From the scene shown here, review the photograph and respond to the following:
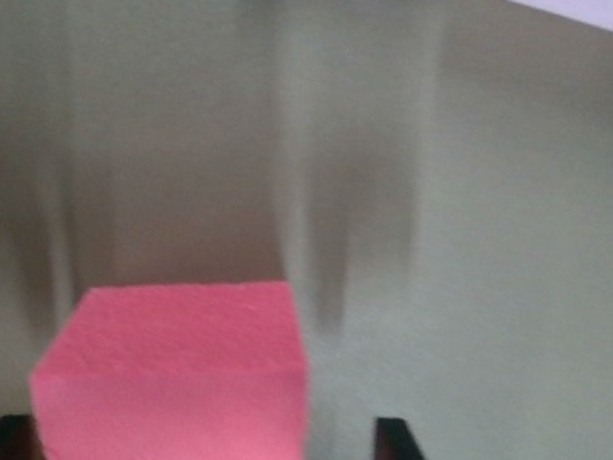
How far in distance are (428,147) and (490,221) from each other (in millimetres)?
30

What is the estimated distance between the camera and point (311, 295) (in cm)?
19.3

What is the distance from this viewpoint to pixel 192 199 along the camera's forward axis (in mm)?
181

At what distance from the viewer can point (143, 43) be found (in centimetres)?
16.9

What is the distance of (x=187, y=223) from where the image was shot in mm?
183

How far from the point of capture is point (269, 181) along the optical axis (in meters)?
0.183

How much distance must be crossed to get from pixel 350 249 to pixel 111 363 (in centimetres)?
8.5

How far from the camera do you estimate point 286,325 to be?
0.494ft

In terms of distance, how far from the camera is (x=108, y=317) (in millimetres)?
156

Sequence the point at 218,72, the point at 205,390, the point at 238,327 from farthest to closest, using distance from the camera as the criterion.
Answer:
the point at 218,72, the point at 238,327, the point at 205,390

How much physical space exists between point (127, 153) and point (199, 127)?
0.022 metres

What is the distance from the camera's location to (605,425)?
21.5cm

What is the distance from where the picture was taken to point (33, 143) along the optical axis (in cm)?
17.2

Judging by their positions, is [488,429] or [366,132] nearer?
[366,132]

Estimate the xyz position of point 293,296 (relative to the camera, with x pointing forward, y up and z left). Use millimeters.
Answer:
(192, -20, 4)

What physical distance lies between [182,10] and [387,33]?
57 mm

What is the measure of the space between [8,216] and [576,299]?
0.569ft

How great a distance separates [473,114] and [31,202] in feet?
0.427

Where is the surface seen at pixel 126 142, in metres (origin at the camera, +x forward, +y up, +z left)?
(0.175, 0.025, 0.052)

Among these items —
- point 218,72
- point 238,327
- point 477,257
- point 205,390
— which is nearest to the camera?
point 205,390

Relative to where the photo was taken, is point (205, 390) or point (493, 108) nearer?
point (205, 390)

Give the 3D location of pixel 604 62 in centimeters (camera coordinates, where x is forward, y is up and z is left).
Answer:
(18.6, 4.8, -8.4)

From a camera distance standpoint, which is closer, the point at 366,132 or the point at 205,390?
the point at 205,390
